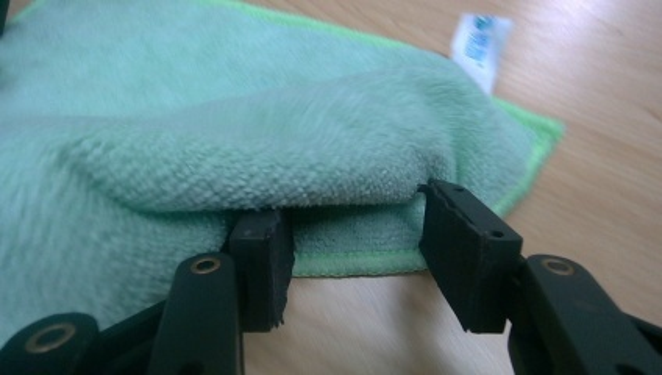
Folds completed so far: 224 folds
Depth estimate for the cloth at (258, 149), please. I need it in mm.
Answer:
Approximately 87 mm.
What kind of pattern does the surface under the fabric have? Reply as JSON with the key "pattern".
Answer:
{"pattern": "wood grain"}
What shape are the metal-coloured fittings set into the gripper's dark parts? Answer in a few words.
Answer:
Round, like rings
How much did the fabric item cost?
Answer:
The photo doesn't show what it cost, so I can't tell.
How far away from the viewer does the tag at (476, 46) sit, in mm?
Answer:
Its depth is about 160 mm.
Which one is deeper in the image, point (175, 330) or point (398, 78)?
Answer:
It would be point (398, 78).
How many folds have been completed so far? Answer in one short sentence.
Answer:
So far, 224 folds have been completed.
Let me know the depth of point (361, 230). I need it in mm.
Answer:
Its depth is about 94 mm.
